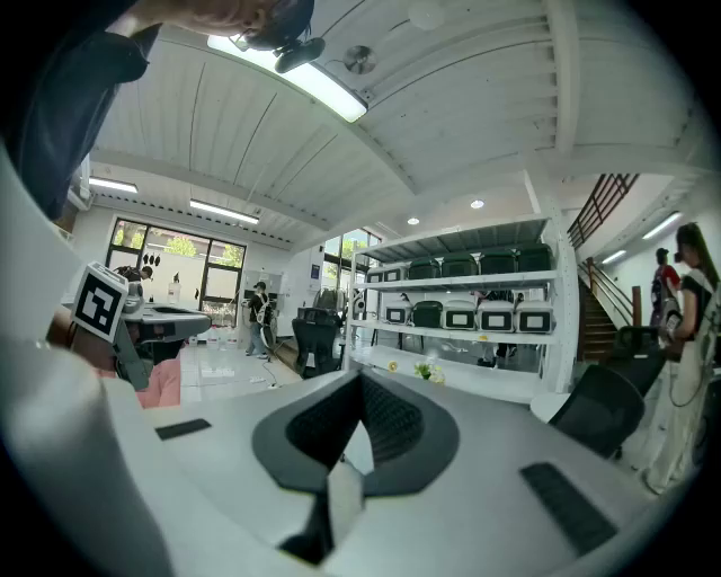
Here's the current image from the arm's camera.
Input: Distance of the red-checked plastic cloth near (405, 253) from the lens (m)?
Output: I don't see the red-checked plastic cloth anywhere in the frame.
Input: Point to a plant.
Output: (426, 370)
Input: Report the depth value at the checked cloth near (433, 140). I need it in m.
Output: This image doesn't seem to have a checked cloth in it.
